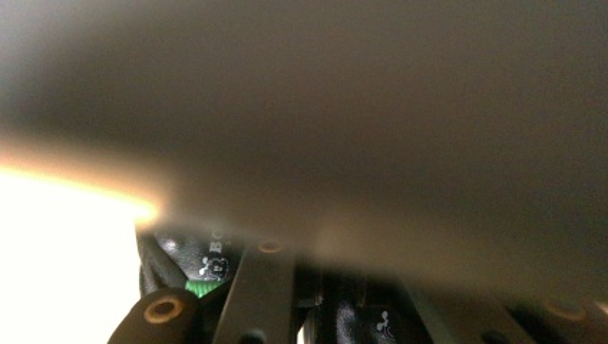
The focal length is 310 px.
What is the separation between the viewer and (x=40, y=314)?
0.546 ft

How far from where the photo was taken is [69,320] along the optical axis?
6.49 inches

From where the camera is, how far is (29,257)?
17.1 cm
